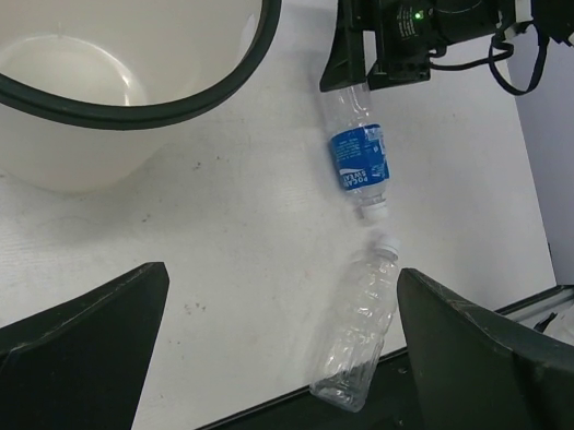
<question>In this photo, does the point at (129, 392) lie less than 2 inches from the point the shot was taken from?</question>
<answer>No.</answer>
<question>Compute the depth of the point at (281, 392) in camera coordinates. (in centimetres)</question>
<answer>About 47.2 centimetres.</answer>
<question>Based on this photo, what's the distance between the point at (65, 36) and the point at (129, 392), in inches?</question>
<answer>About 16.3 inches.</answer>
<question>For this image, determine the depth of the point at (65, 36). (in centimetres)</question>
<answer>About 42.2 centimetres.</answer>
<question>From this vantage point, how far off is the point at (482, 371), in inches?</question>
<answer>About 3.2 inches.</answer>
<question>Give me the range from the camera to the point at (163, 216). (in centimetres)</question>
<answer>About 44.0 centimetres.</answer>
